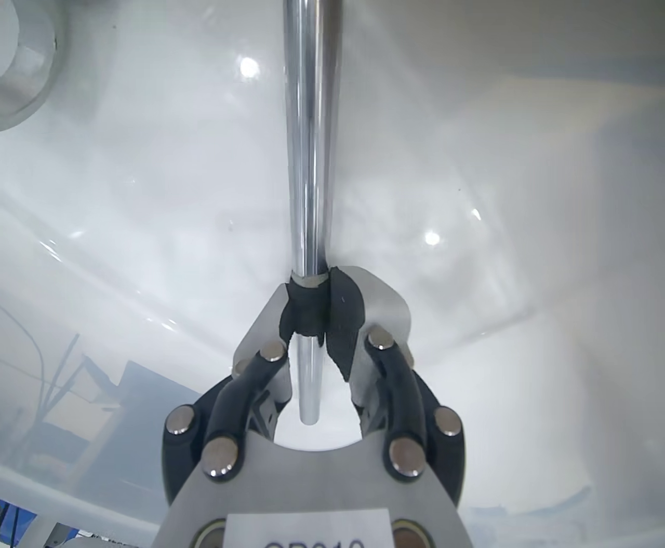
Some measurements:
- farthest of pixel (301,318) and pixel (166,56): Pixel (301,318).
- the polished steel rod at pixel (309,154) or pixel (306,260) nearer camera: The polished steel rod at pixel (309,154).
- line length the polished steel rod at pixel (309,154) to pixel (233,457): 8.8cm.
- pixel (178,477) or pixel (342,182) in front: Pixel (178,477).
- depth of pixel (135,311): 13.5cm.
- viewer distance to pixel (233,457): 5.3cm.
